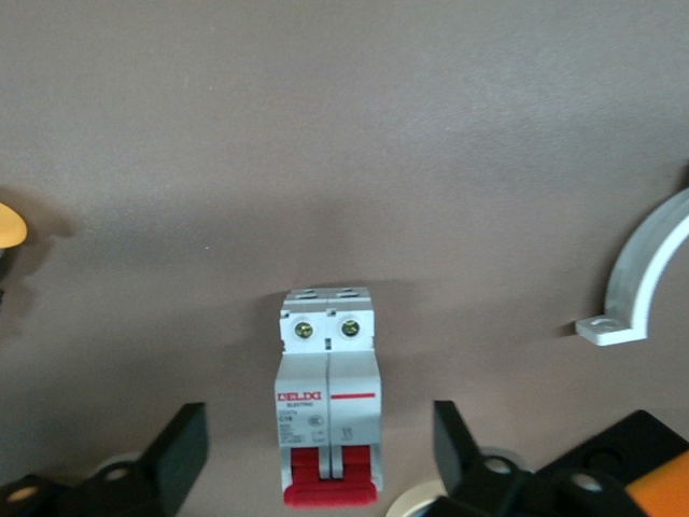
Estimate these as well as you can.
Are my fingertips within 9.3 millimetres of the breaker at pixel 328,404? No.
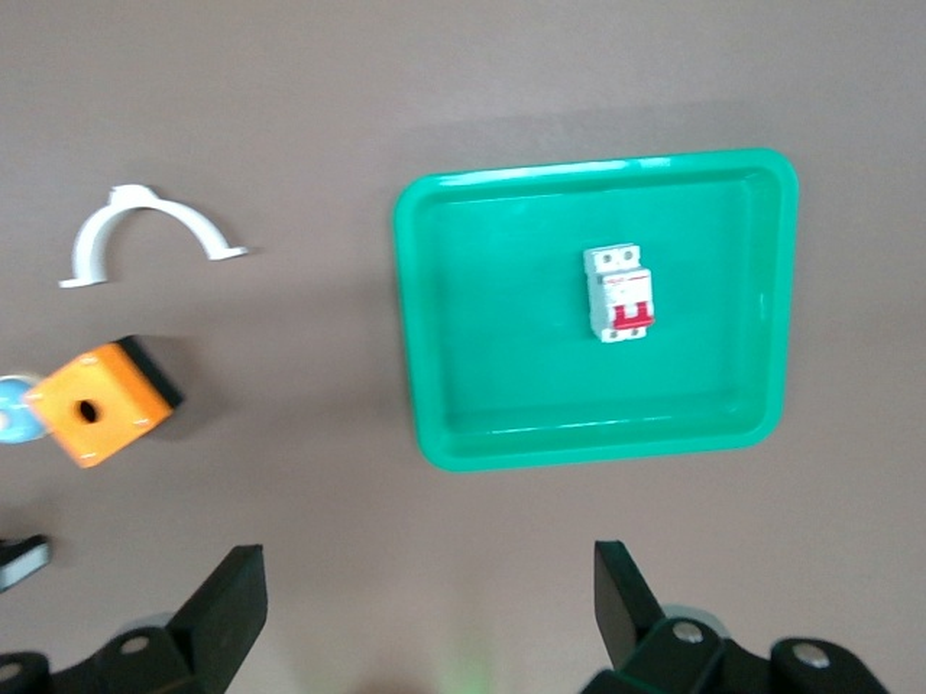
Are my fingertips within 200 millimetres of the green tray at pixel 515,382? No.
